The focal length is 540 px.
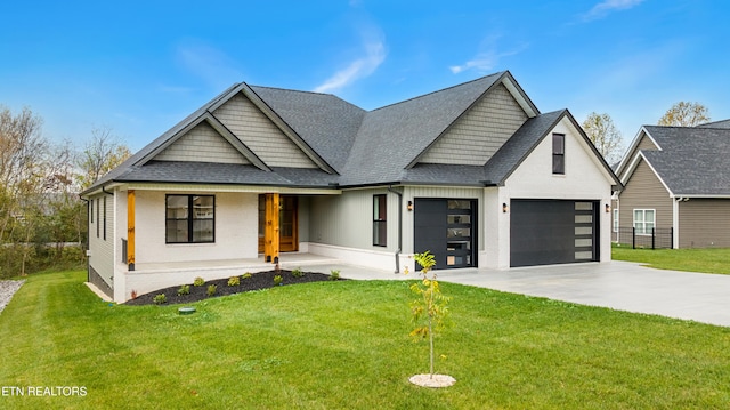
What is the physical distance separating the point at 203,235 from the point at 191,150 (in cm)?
262

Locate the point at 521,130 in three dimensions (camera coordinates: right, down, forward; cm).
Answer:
(517, -245, 1770)

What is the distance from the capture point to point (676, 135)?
28.4 m

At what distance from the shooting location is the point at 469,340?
745 centimetres

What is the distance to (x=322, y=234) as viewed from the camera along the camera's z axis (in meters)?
19.2

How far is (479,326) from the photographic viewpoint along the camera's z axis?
328 inches

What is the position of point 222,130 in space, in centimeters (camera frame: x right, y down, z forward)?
(-423, -221, 1599)

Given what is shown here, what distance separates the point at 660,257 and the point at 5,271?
95.3ft

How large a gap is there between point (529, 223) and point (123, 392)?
13.6 meters

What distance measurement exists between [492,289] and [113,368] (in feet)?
25.2

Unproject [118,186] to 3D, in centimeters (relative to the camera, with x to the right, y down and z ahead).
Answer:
(-666, -49, 1447)

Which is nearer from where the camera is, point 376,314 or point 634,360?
point 634,360

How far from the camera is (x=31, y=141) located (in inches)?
1072

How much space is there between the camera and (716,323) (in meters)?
8.30

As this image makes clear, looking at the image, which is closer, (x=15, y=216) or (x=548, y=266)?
(x=548, y=266)

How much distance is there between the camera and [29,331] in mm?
10609

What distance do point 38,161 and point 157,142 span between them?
1380 cm

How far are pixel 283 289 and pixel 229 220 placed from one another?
17.4 feet

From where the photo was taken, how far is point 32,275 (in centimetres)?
2556

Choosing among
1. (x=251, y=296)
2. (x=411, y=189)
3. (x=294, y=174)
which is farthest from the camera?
(x=294, y=174)

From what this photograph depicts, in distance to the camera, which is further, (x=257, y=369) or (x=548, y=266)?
(x=548, y=266)

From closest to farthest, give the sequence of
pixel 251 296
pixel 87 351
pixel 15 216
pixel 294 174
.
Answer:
pixel 87 351
pixel 251 296
pixel 294 174
pixel 15 216

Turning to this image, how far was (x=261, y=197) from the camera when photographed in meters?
18.7
